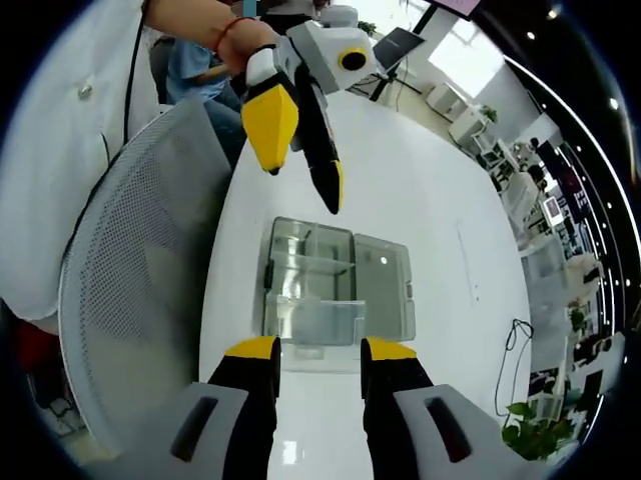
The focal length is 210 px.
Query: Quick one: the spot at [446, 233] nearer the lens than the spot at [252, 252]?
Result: nope
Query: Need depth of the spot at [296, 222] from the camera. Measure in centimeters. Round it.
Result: 28 cm
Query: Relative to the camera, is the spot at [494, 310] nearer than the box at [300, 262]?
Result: nope
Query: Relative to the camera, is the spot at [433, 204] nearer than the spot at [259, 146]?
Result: nope
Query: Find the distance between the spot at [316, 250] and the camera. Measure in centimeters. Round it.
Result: 32 cm
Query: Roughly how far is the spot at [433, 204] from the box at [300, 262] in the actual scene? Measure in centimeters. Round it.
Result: 41 cm
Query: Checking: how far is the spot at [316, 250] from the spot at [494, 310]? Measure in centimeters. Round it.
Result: 56 cm
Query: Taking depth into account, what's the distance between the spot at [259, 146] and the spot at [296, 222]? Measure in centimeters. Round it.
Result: 20 cm
